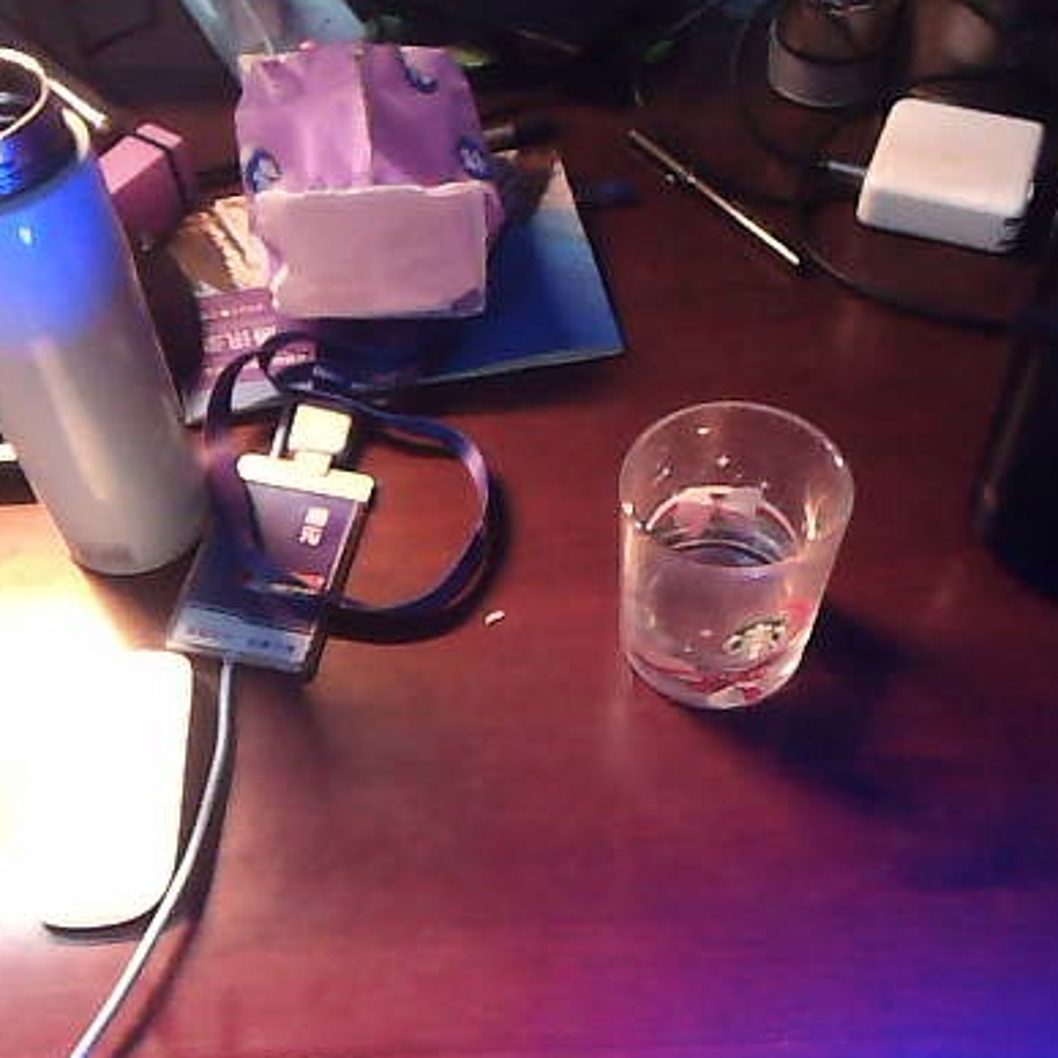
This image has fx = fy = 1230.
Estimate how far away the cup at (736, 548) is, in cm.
46.0
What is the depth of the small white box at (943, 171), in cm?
59.2
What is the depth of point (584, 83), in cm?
70.5
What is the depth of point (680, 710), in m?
0.477
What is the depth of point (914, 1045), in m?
0.405
